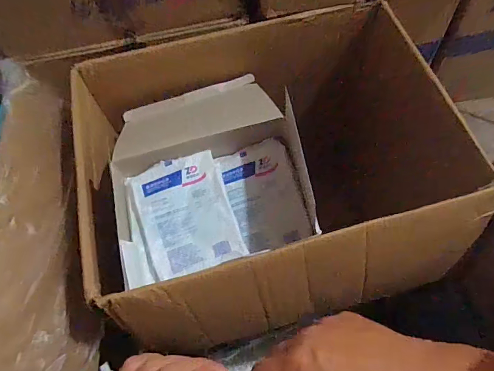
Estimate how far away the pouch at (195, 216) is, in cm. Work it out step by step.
Endpoints: (163, 161), (201, 271)
Physical size: about 17.1 cm
Size in pixels = sqrt((201 - 163)^2 + (271 - 161)^2) = 116 px
Focal length: about 370 px
Distance from the camera = focal length * physical size / size in pixels = 370 * 17.1 / 116 = 54.5 cm
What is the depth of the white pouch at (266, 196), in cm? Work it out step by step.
Endpoints: (247, 147), (284, 246)
Physical size: about 16.4 cm
Size in pixels = sqrt((284 - 247)^2 + (246 - 147)^2) = 106 px
Distance from the camera = focal length * physical size / size in pixels = 370 * 16.4 / 106 = 57.2 cm
